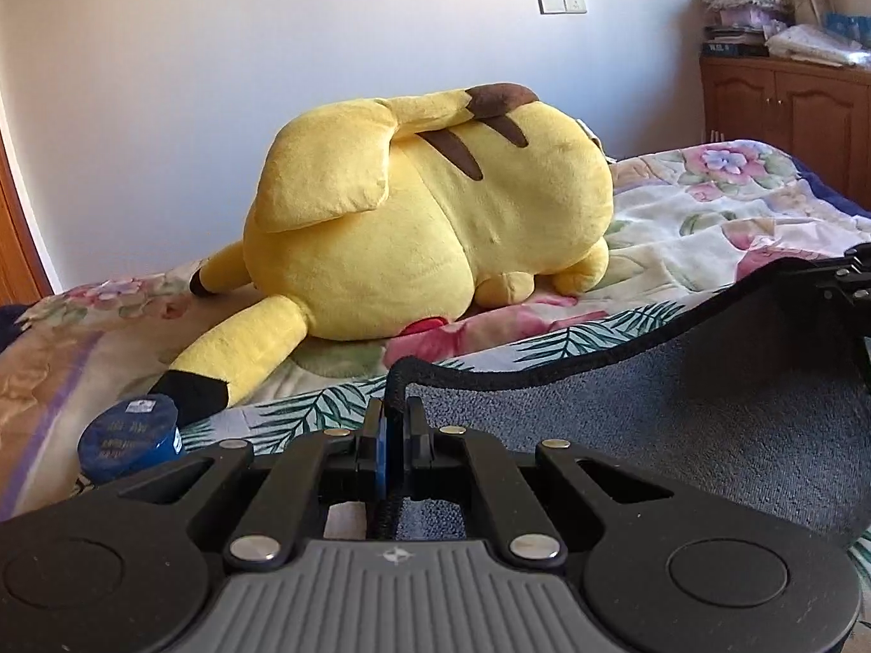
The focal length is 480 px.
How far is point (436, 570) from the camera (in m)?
0.056
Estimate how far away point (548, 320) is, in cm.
41.8
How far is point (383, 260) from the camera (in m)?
0.403
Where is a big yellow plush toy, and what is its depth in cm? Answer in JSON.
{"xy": [395, 213], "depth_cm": 40.7}
